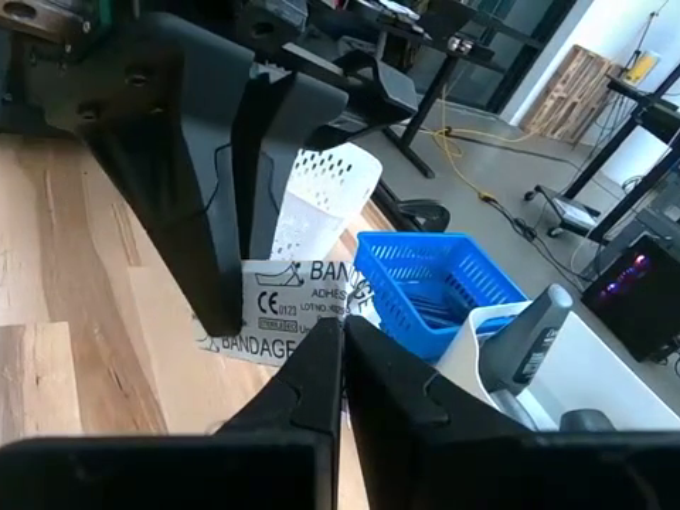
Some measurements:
Operator: What's the depth of the point at (653, 23) in this frame (meters)?
Robot: The distance from the camera to the point at (653, 23) comes out to 4.23 m.
Operator: depth check: the point at (670, 213) vs the point at (339, 364), which is farther
Robot: In terms of distance to the camera, between the point at (670, 213) and the point at (339, 364) the larger belongs to the point at (670, 213).
Operator: In terms of distance from the camera, by what margin does the point at (561, 183) exceed the point at (614, 233) (meters)?
Robot: Depth-wise, the point at (561, 183) exceeds the point at (614, 233) by 1.23 m.
Operator: Estimate depth: the point at (635, 150). Use meters.
Robot: The picture puts the point at (635, 150) at a depth of 3.63 m.
Operator: In this picture, how far from the camera is the point at (276, 257) (meters)?
Robot: The point at (276, 257) has a depth from the camera of 0.38 m.
